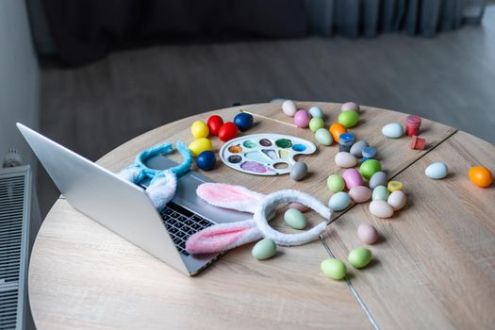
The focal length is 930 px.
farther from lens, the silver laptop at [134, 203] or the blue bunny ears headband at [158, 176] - the blue bunny ears headband
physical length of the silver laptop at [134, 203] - 0.41 m
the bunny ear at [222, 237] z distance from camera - 1.61 m
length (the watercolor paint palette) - 0.19 m
